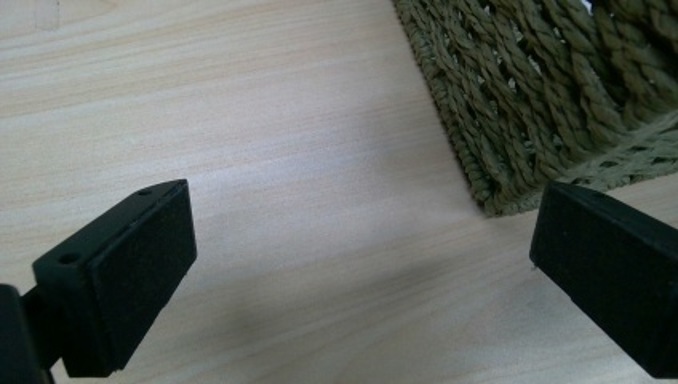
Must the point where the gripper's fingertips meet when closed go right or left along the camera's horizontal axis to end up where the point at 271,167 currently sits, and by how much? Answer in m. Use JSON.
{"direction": "left", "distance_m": 0.036}

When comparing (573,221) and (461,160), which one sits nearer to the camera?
(573,221)

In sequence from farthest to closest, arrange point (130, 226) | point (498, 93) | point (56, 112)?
1. point (56, 112)
2. point (498, 93)
3. point (130, 226)

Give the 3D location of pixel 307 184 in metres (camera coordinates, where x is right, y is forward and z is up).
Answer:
(-0.012, 0.131, 0.003)

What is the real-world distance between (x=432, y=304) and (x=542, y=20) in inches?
3.53

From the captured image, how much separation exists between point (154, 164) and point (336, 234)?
7.3 centimetres

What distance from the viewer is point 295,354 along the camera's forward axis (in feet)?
0.365

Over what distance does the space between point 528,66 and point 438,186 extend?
5.4 cm

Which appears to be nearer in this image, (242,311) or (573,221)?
(573,221)

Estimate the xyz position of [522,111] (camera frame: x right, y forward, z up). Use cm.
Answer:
(5.2, 9.7, 2.3)

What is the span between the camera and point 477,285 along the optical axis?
0.122m

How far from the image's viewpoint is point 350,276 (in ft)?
0.395

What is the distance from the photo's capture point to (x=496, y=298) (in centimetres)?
12.1

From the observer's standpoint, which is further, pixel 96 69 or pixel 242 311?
pixel 96 69

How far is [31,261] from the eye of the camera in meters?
0.115

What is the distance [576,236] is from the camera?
77 millimetres

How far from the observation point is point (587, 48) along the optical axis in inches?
2.93

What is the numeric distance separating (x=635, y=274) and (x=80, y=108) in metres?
0.179

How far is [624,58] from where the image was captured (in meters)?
0.068

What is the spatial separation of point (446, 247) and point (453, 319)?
25 millimetres

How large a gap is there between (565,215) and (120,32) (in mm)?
178

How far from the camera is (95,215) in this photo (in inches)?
4.78

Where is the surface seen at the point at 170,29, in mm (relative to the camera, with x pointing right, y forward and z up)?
(-74, 151, 71)

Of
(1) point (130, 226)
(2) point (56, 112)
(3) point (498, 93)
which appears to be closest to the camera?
(1) point (130, 226)

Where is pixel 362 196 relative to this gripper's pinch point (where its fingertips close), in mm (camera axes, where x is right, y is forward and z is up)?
(-1, 19, 1)

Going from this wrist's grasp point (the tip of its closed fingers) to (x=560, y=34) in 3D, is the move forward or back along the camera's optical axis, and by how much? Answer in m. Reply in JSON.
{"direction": "back", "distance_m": 0.030}

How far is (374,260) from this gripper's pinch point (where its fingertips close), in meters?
0.025
